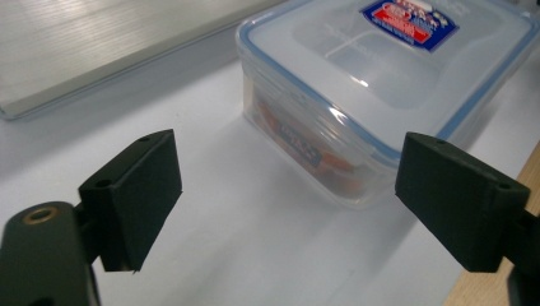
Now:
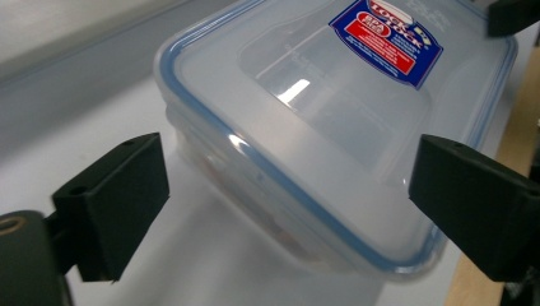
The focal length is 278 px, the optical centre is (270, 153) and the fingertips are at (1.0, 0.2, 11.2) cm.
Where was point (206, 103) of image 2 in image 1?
[267, 55]
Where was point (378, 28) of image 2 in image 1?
[400, 14]
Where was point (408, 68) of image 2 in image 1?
[423, 39]
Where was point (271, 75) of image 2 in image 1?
[313, 41]
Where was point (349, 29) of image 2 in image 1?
[376, 14]
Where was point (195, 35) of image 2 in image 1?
[263, 18]
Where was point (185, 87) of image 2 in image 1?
[254, 46]
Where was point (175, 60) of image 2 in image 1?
[249, 33]
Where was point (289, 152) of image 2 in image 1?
[324, 86]
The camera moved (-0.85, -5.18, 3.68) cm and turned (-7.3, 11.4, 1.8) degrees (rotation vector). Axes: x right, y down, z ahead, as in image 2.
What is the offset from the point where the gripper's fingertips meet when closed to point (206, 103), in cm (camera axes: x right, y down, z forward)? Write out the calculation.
In image 1: (267, 55)
Lens distortion: small
Without the rotation = (267, 55) rotated by (7.3, -11.4, -1.8) degrees = (205, 11)
Parallax in y = 11 − 103 = -92 px
Pixels from centre = 11 − 153 = -142 px
Depth = (focal length × move down − pixels from centre × move ahead) ÷ parallax = (278 × (-5.18) − (-142) × 3.68) ÷ (-92) = (-1440.04 − (-522.56)) ÷ (-92) = -917.48 ÷ (-92) = 10.0 cm
Right of the camera = (x − centre x) × depth ÷ focal length = (206 − 270) × 10.0 ÷ 278 = -2.3 cm
Down from the camera = (y − centre y) × depth ÷ focal length = (103 − 153) × 10.0 ÷ 278 = -1.8 cm
From the fingertips = (right, down, depth) − fingertips = (-2.3, -1.8, 10.0) − (1.0, 0.2, 11.2) = (-3.3, -2.0, -1.2) cm
If I closed now, would that point be between the fingertips? no
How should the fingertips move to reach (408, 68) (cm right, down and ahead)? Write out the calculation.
In image 1: (423, 39)
Lens distortion: small
Without the rotation = (423, 39) rotated by (7.3, -11.4, -1.8) degrees = (360, 3)
Parallax in y = 3 − 68 = -65 px
Pixels from centre = 3 − 153 = -150 px
Depth = (focal length × move down − pixels from centre × move ahead) ÷ parallax = (278 × (-5.18) − (-150) × 3.68) ÷ (-65) = (-1440.04 − (-552)) ÷ (-65) = -888.04 ÷ (-65) = 13.7 cm
Right of the camera = (x − centre x) × depth ÷ focal length = (408 − 270) × 13.7 ÷ 278 = 6.8 cm
Down from the camera = (y − centre y) × depth ÷ focal length = (68 − 153) × 13.7 ÷ 278 = -4.2 cm
From the fingertips = (right, down, depth) − fingertips = (6.8, -4.2, 13.7) − (1.0, 0.2, 11.2) = (5.8, -4.4, 2.5) cm
If I closed now, would that point be between the fingertips? no
